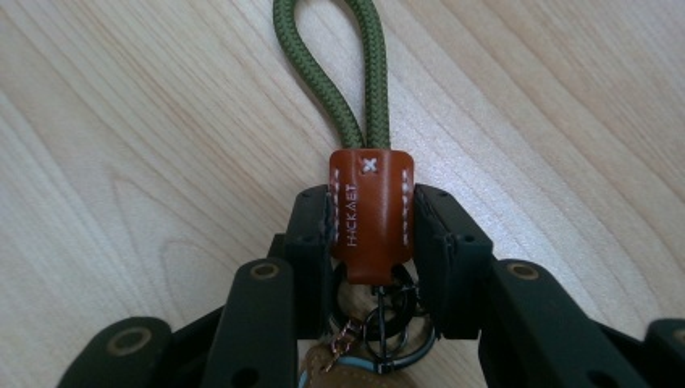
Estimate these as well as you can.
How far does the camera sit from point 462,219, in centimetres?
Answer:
That's 8 centimetres.
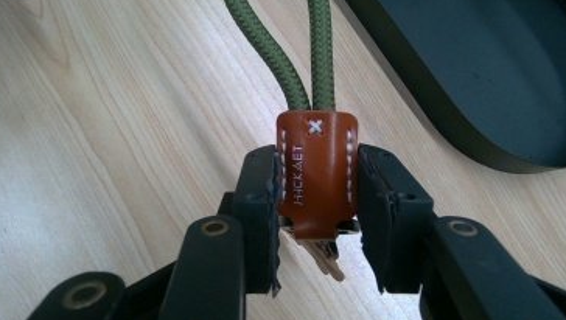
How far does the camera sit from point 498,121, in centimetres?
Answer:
That's 23 centimetres.
